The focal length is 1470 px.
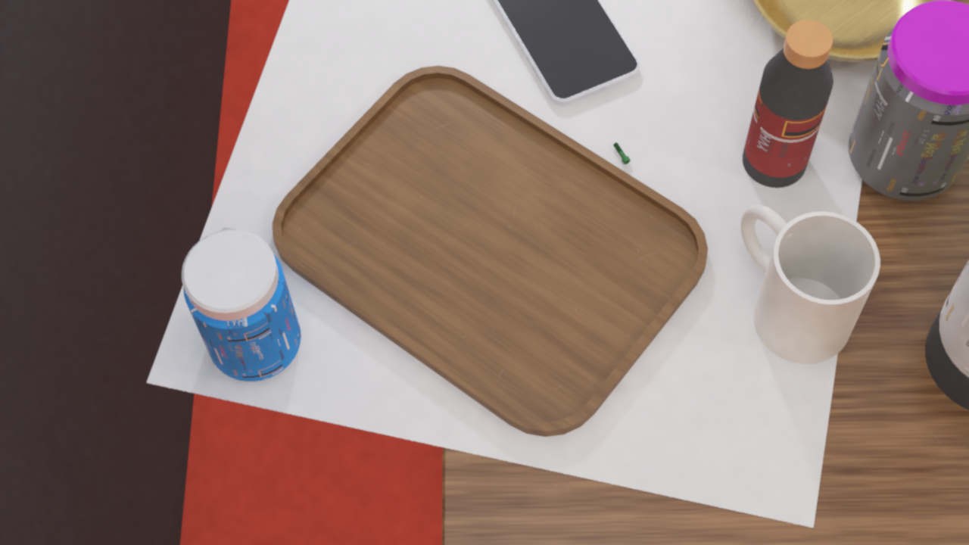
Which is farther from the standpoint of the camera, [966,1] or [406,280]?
[966,1]

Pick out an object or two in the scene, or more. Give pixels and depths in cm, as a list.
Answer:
- jar (241, 305): 92.1 cm

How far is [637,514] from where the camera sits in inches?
38.05

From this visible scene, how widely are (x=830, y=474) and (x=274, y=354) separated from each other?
1.248 feet

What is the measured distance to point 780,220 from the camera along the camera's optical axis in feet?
3.19

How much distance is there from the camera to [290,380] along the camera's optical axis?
1.02 meters

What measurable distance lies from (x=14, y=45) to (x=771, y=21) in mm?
609

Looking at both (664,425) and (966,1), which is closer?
(664,425)

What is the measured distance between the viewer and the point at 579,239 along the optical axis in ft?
3.48

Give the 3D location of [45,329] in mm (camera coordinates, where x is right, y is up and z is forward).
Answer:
(-381, -50, 1272)

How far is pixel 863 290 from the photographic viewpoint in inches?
36.83

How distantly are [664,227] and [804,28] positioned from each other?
18.1cm

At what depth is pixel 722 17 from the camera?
1.15 meters

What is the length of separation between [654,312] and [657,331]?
0.67 inches

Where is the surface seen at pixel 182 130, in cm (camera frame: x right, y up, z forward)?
(-37.5, 17.6, 182.4)

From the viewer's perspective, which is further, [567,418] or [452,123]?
[452,123]

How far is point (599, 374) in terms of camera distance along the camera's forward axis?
1010 mm

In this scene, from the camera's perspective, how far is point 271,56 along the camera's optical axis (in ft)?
3.76
